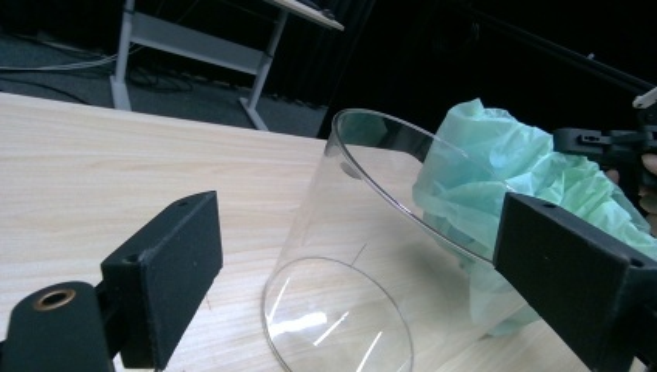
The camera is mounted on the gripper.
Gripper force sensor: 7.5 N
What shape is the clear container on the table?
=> It is a cylinder with a round, open top.
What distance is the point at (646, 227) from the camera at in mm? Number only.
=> 305
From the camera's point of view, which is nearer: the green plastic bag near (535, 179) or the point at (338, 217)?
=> point at (338, 217)
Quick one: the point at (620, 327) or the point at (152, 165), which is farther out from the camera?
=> point at (152, 165)
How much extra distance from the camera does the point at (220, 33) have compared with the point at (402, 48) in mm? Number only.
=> 493
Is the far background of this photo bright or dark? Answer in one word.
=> Dark
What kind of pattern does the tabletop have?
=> Light wood grain
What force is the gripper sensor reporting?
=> The gripper force sensor is reporting 7.5 N.
